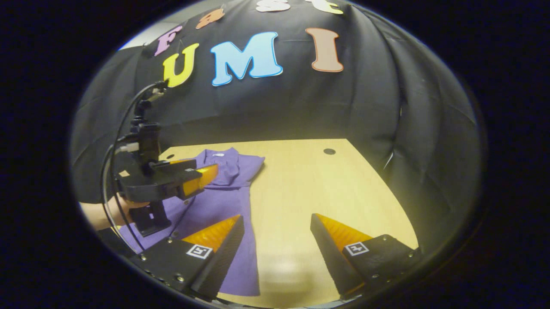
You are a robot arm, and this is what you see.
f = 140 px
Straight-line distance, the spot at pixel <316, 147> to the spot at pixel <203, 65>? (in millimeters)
roughly 742 mm
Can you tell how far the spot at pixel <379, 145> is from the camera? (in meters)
roughly 0.544 m
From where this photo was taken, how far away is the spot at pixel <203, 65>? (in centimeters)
roughly 48.1 cm
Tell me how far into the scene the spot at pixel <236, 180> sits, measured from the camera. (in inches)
roughly 14.8 in
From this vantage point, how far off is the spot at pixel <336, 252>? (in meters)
roughly 0.068 m
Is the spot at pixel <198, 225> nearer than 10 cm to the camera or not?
no
